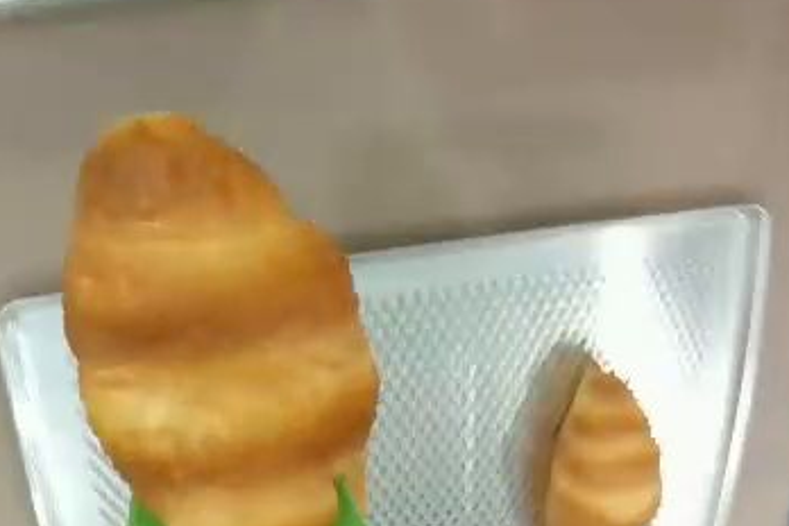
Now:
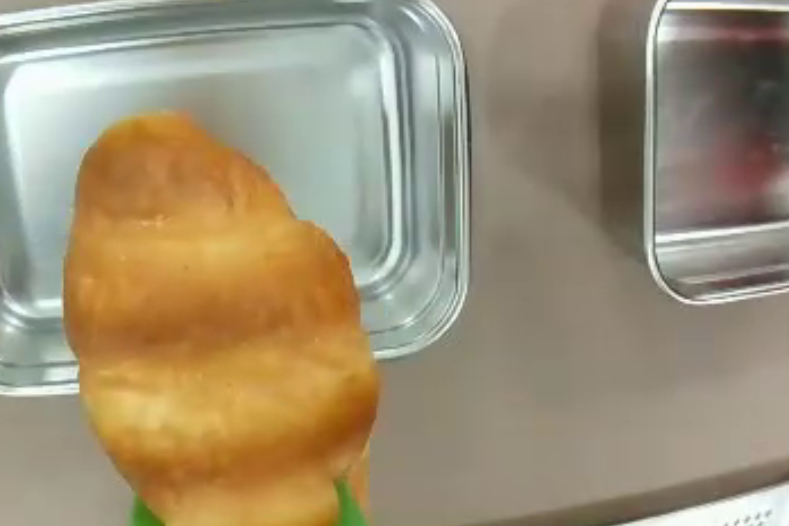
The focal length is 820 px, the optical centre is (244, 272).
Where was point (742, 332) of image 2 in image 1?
[650, 32]
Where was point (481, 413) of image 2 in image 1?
[387, 93]
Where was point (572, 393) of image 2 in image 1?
[479, 77]
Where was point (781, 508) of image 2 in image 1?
[727, 241]
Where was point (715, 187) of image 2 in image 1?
out of view
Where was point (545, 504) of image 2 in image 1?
[467, 203]
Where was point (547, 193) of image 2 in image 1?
out of view
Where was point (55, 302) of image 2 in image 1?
out of view
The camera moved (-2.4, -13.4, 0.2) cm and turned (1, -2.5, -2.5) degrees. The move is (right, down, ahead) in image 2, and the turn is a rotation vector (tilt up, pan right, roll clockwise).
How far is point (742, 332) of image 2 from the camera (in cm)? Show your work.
In image 1: (650, 32)
Lens distortion: too large to triangulate
Depth: about 35.4 cm
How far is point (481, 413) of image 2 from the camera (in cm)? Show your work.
In image 1: (387, 93)
Lens distortion: too large to triangulate
Depth: about 35.4 cm
